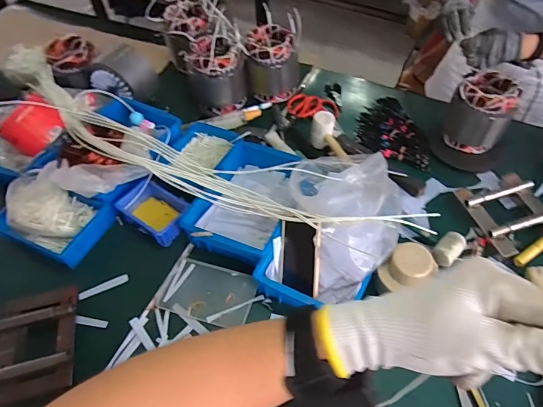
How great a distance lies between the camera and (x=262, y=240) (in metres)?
0.827

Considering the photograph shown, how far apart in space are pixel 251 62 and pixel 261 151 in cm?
29.8

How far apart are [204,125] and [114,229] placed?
36.1 cm

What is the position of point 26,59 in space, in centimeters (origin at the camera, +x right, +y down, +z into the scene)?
(-76.1, -44.3, 129.1)

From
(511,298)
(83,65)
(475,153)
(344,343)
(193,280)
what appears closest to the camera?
(511,298)

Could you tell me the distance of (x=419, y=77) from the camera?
162.0 cm

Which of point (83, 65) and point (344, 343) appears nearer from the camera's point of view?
point (344, 343)

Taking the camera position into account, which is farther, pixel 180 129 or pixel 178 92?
pixel 178 92

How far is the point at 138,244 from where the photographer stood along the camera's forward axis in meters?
0.861

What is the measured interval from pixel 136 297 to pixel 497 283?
2.339 feet

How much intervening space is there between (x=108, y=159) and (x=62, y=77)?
0.380 metres

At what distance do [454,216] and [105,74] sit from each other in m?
0.955

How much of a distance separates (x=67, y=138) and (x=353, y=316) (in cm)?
92.7

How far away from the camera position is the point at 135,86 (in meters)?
1.147

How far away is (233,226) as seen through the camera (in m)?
0.869

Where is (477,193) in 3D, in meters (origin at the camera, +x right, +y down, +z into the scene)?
(0.526, -0.024, 0.950)

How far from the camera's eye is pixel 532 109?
113.1cm

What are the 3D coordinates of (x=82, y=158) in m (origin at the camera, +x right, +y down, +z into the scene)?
(-0.427, -0.099, 0.911)

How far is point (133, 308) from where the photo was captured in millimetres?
763

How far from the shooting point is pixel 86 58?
1142mm

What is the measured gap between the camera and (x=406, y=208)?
0.891 metres

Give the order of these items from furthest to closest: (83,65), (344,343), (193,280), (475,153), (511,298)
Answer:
(83,65) → (475,153) → (193,280) → (344,343) → (511,298)

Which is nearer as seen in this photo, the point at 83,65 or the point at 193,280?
the point at 193,280
